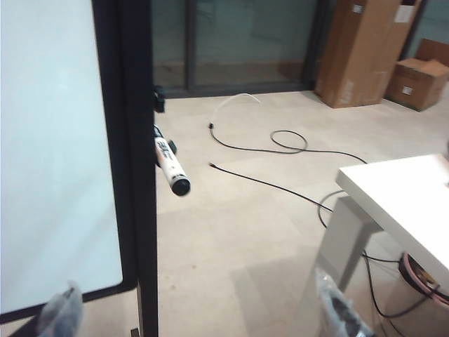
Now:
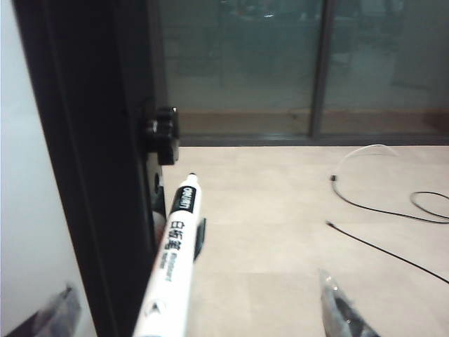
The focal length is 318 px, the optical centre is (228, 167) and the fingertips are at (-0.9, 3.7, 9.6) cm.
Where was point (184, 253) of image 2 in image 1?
[172, 152]
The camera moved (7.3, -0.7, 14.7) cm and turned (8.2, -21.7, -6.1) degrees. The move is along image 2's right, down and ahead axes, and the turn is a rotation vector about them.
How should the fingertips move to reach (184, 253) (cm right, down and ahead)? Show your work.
In image 1: (172, 152)
Lens distortion: small
Without the rotation = (172, 152) rotated by (-8.2, 21.7, 6.1) degrees = (293, 199)
Shift in x = 293 - 184 = 109 px
Pixels from centre = 293 - 228 = 65 px
Depth = (focal length × move right - pixels from centre × move ahead) / shift = (318 × 7.3 - 65 × 14.7) / 109 = (2321.4 - 955.5) / 109 = 1365.9 / 109 = 12.5 cm
Right of the camera = (x - centre x) × depth / focal length = (184 - 228) × 12.5 / 318 = -1.7 cm
Down from the camera = (y - centre y) × depth / focal length = (253 - 167) × 12.5 / 318 = 3.4 cm
Offset = (right, down, depth) - fingertips = (-1.7, 3.4, 12.5) - (-0.9, 3.7, 9.6) = (-0.8, -0.3, 2.9) cm
Between the fingers? no
